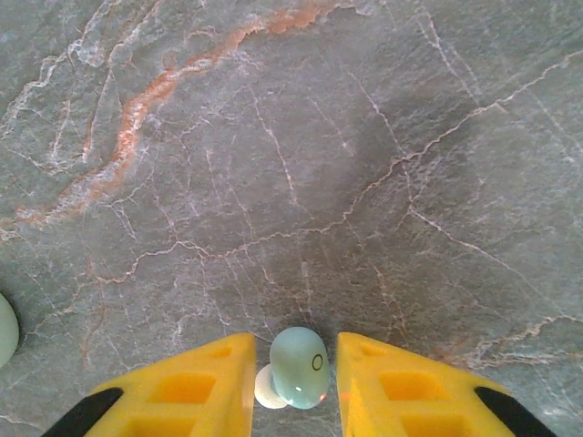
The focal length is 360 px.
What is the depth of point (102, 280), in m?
0.123
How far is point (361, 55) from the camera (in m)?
0.086
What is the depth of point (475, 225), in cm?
8.5
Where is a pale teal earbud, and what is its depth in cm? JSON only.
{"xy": [296, 378], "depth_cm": 9.2}
